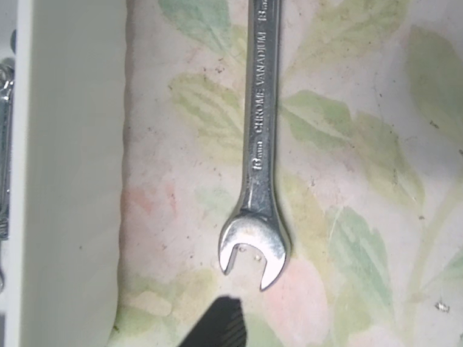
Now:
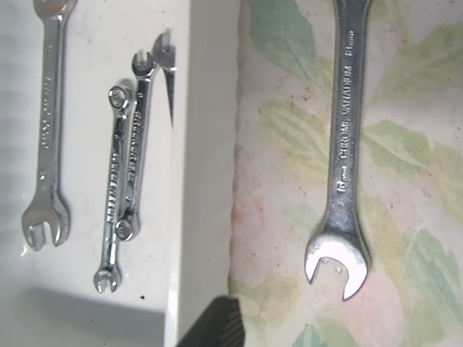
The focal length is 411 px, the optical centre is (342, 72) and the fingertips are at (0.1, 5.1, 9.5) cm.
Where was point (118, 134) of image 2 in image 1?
[0, 119]
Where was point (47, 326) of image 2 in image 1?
out of view
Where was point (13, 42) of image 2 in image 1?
out of view
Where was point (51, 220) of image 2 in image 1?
out of view
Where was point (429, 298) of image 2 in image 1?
[355, 282]
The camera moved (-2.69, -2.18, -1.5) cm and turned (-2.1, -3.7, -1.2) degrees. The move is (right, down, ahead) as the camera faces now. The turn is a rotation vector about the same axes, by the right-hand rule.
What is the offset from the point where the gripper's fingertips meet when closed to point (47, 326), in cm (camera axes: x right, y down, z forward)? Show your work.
Same point in image 1: out of view, so can't triangulate
Estimated depth ≈ 23.9 cm
Right of the camera ≈ -17.3 cm
Down from the camera ≈ 13.8 cm
From the fingertips = (right, down, depth) - fingertips = (-17.3, 13.8, 23.9) - (0.1, 5.1, 9.5) = (-17.4, 8.7, 14.4) cm
Would closing now pinch that exact spot? no
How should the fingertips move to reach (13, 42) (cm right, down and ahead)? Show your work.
Same point in image 1: out of view, so can't triangulate
Estimated depth ≈ 24.5 cm
Right of the camera = (x - centre x) · depth / focal length = (13 - 342) · 24.5 / 411 = -19.6 cm
Down from the camera = (y - centre y) · depth / focal length = (42 - 72) · 24.5 / 411 = -1.8 cm
From the fingertips = (right, down, depth) - fingertips = (-19.6, -1.8, 24.5) - (0.1, 5.1, 9.5) = (-19.7, -6.9, 15.0) cm
Would closing now pinch that exact spot? no
